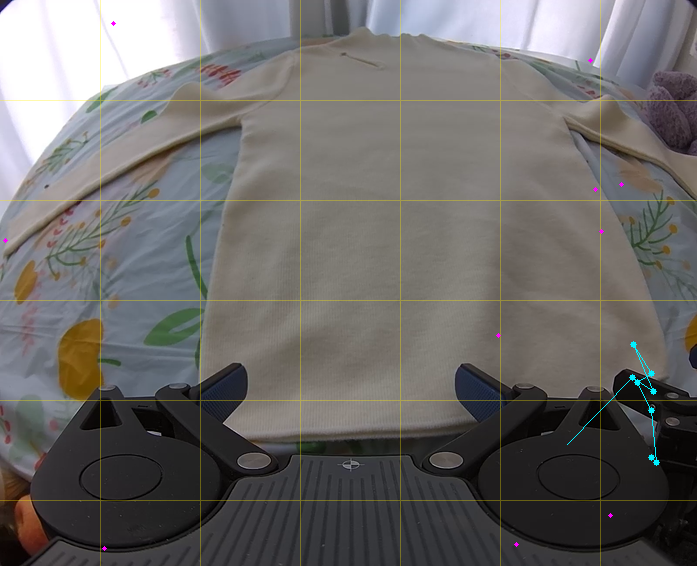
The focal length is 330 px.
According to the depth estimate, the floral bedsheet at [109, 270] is 249mm from the camera.
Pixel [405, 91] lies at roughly 335mm from the camera.
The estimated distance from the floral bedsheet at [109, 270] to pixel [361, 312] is 243mm.
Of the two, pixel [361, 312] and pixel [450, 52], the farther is pixel [450, 52].
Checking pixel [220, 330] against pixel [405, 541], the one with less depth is pixel [405, 541].
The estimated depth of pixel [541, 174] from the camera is 261mm.
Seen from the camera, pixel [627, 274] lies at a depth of 209mm.
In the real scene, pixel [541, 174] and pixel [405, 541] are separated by 321mm, point to point.
